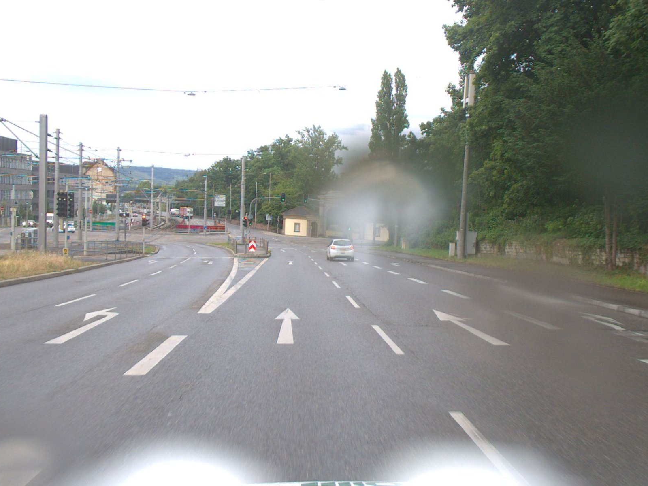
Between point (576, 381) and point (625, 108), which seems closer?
point (576, 381)

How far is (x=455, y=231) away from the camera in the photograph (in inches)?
2027

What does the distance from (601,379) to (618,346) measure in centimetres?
252

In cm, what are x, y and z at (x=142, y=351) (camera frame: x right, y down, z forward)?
(-238, 136, 856)

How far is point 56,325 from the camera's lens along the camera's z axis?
1099 centimetres

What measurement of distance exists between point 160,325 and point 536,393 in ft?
21.9

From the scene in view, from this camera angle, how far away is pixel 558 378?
7111 millimetres

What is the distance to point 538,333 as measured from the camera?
10499 millimetres

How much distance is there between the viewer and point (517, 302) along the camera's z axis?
15.3 meters

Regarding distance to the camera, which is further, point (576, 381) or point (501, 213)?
point (501, 213)

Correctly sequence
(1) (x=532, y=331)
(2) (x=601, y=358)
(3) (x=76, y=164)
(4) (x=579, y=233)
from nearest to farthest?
(2) (x=601, y=358), (1) (x=532, y=331), (4) (x=579, y=233), (3) (x=76, y=164)

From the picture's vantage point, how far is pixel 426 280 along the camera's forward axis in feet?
75.8

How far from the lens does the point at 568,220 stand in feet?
95.6

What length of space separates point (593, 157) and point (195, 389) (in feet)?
60.9

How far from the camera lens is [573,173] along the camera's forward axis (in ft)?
72.1

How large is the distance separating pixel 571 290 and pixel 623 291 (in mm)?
1327

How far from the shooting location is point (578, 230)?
28.9m

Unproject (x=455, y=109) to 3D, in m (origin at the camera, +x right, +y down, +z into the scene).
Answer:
(10.36, -10.07, 51.57)

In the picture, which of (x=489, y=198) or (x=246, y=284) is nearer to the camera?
(x=246, y=284)

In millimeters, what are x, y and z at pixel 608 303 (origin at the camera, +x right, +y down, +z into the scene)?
(6767, 1372, 15639)

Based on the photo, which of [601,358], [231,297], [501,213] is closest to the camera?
[601,358]

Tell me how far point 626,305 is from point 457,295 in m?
4.08

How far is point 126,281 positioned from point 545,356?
621 inches
